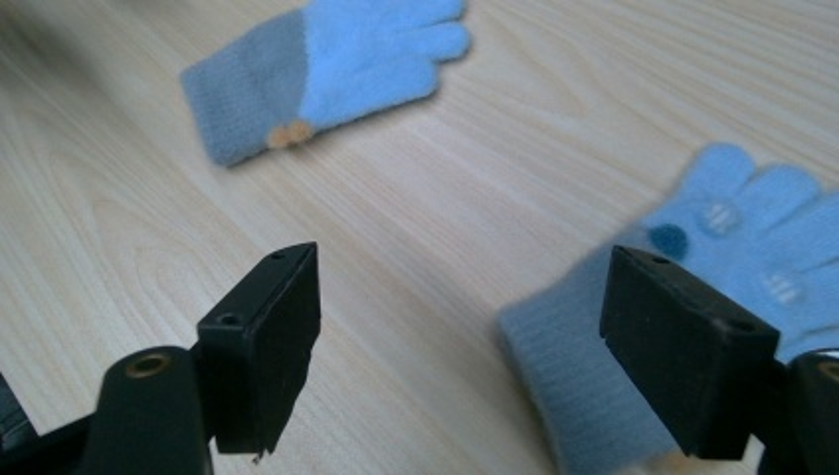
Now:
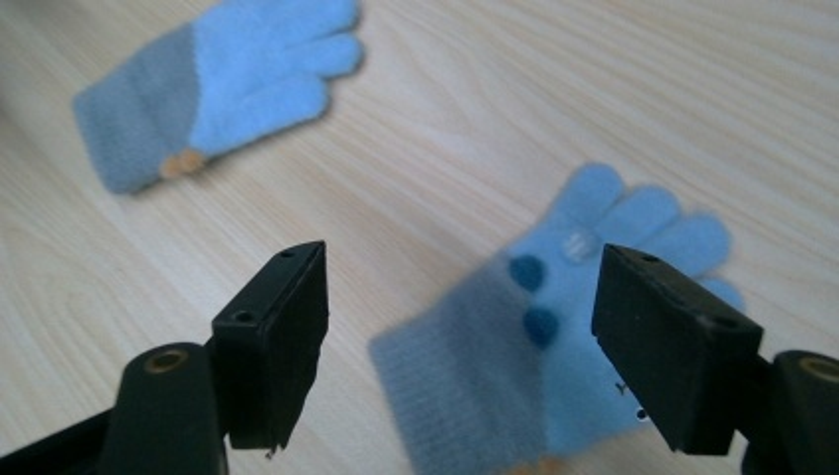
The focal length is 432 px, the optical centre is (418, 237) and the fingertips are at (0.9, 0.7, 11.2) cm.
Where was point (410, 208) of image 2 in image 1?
[526, 184]
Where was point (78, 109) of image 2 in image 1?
[187, 82]
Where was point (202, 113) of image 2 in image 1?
[311, 89]
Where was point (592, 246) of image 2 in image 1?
[737, 216]
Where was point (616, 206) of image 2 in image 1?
[751, 182]
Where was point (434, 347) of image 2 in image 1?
[574, 316]
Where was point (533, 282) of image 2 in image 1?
[678, 250]
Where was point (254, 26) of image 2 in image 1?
[363, 12]
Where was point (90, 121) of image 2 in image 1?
[199, 92]
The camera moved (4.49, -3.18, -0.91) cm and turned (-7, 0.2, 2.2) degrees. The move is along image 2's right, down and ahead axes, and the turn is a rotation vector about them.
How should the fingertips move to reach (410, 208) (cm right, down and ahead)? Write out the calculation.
In image 1: (526, 184)
Lens distortion: small
With the camera's turn undone = (526, 184) rotated by (7, -0.2, -2.2) degrees = (524, 125)
Shift in x = 524 − 410 = 114 px
Pixels from centre = 524 − 418 = 106 px
Depth = (focal length × move right − pixels from centre × move ahead) / shift = (432 × 4.49 − 106 × (-0.91)) / 114 = (1939.68 − (-96.46)) / 114 = 2036.14 / 114 = 17.9 cm
Right of the camera = (x − centre x) × depth / focal length = (410 − 418) × 17.9 / 432 = -0.3 cm
Down from the camera = (y − centre y) × depth / focal length = (208 − 237) × 17.9 / 432 = -1.2 cm
Offset = (right, down, depth) − fingertips = (-0.3, -1.2, 17.9) − (0.9, 0.7, 11.2) = (-1.2, -1.9, 6.7) cm
Would the fingertips close on that exact spot? no
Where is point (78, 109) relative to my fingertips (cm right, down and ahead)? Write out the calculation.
In image 1: (187, 82)
Lens distortion: small
With the camera's turn undone = (187, 82) rotated by (7, -0.2, -2.2) degrees = (166, 29)
Shift in x = 166 − 78 = 88 px
Pixels from centre = 166 − 418 = -252 px
Depth = (focal length × move right − pixels from centre × move ahead) / shift = (432 × 4.49 − (-252) × (-0.91)) / 88 = (1939.68 − 229.32) / 88 = 1710.36 / 88 = 19.4 cm
Right of the camera ≈ -15.5 cm
Down from the camera ≈ -5.8 cm
Offset = (right, down, depth) − fingertips = (-15.5, -5.8, 19.4) − (0.9, 0.7, 11.2) = (-16.4, -6.5, 8.2) cm
Would the fingertips close on that exact spot? no
